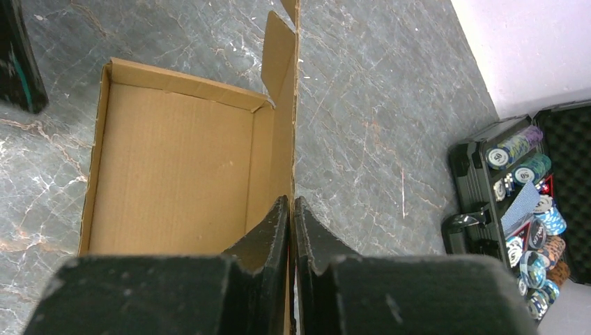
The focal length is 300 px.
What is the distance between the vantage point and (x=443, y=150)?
0.473 metres

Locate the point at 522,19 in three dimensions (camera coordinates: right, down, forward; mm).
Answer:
(367, -239, 480)

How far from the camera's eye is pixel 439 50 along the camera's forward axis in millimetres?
484

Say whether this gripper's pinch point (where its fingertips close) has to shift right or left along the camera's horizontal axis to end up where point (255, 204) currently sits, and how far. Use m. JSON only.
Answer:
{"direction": "left", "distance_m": 0.035}

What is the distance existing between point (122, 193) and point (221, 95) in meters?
0.118

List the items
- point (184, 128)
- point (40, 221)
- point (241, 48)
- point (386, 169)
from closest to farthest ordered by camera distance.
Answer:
point (40, 221) → point (184, 128) → point (241, 48) → point (386, 169)

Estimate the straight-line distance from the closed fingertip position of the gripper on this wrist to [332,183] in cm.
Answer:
21.2

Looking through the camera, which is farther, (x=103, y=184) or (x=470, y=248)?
(x=470, y=248)

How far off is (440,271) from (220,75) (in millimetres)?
292

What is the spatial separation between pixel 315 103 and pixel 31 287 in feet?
0.976

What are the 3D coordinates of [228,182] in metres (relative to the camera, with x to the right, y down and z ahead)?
(-0.062, 0.013, 0.286)

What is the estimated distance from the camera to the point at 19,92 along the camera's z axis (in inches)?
6.80

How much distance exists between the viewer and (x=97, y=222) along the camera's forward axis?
0.232m

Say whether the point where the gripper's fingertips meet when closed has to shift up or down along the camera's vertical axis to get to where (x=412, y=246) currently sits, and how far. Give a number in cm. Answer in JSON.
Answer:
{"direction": "down", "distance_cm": 9.3}

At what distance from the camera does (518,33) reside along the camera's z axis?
0.494 metres

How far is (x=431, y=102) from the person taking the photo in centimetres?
46.4

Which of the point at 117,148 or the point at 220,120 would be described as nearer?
the point at 117,148

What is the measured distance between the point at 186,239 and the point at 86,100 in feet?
0.449

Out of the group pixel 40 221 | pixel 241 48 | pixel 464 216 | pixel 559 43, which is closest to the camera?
pixel 40 221

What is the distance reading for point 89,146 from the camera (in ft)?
0.766

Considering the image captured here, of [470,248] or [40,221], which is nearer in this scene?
[40,221]

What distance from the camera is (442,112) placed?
1.571ft

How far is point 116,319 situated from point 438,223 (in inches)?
19.40

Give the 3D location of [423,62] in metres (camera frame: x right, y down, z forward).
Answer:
(0.198, -0.162, 0.459)

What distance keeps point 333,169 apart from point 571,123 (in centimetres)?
42.9

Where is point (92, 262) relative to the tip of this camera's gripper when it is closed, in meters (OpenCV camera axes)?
(-0.021, -0.006, -0.116)

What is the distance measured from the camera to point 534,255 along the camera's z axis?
1.594ft
